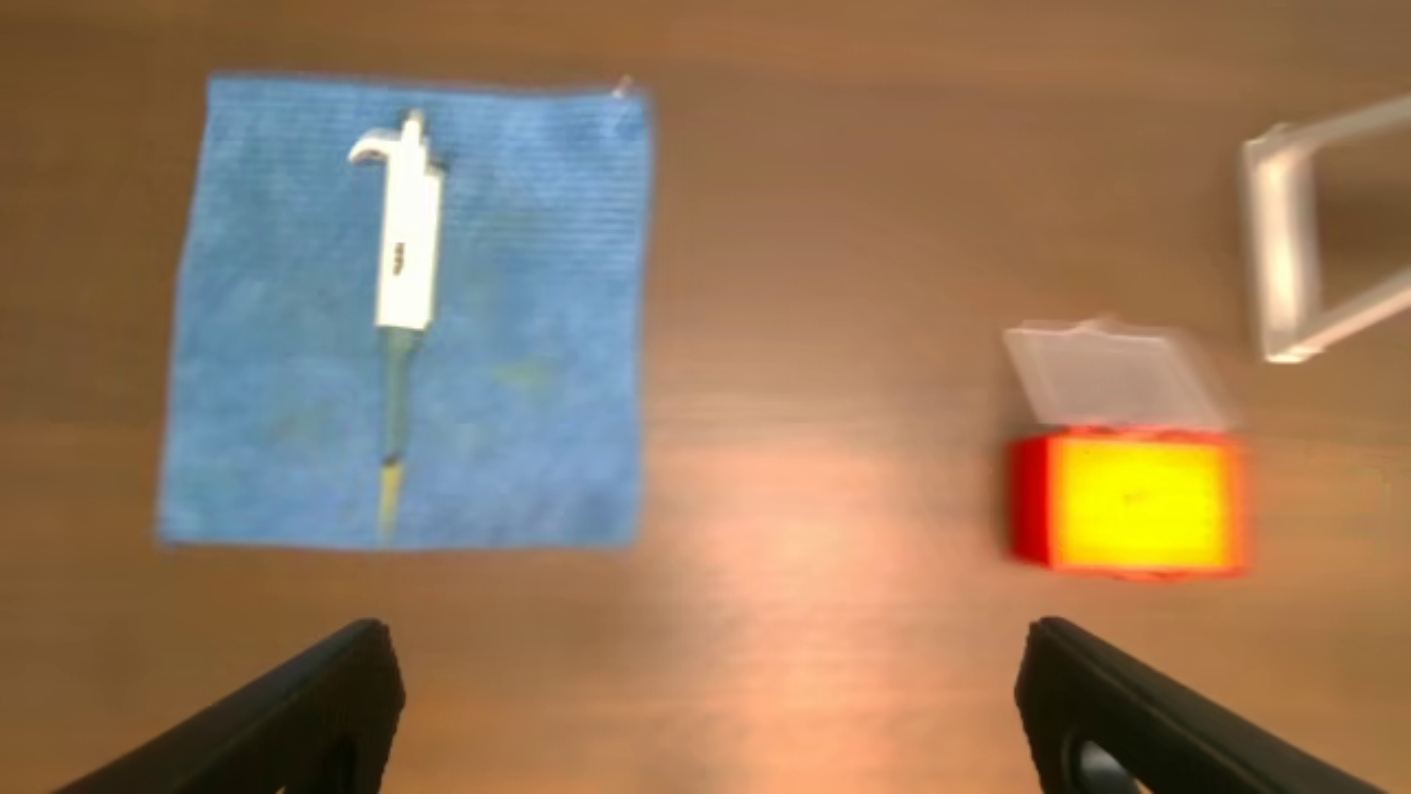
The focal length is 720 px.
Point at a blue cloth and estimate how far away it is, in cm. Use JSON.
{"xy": [521, 442], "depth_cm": 46.2}
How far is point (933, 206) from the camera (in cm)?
51.0
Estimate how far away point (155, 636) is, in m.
0.430
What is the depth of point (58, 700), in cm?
42.1
